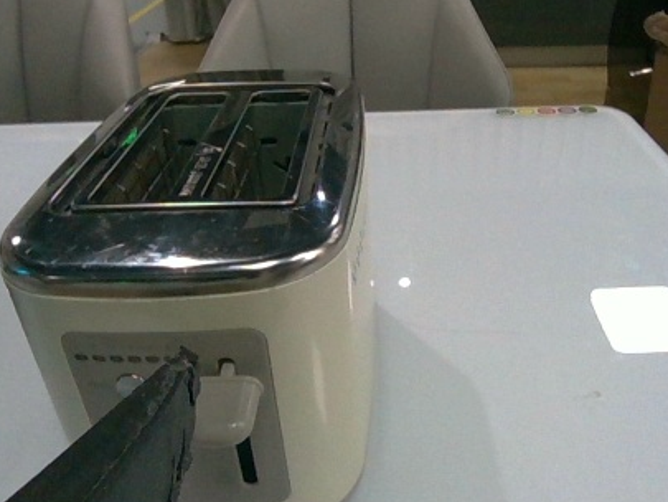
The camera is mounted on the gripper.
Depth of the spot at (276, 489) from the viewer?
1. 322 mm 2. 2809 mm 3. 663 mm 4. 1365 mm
1. 322 mm
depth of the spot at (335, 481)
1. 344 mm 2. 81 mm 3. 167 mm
1. 344 mm
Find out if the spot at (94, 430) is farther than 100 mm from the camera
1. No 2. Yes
1. No
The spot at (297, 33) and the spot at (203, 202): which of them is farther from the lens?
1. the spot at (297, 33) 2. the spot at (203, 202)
1. the spot at (297, 33)
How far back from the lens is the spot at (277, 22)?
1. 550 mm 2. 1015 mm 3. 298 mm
2. 1015 mm
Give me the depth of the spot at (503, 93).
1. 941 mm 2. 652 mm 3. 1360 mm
1. 941 mm
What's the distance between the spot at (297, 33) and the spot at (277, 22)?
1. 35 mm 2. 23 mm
1. 35 mm
